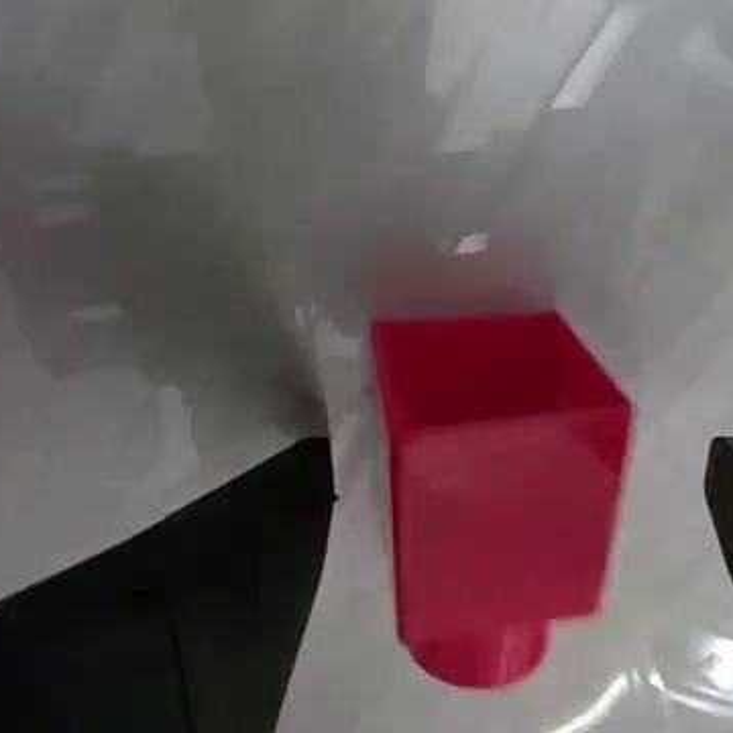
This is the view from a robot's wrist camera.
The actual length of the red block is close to 6.1 cm.
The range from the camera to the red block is 8.7 cm.
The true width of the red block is 3.2 cm.
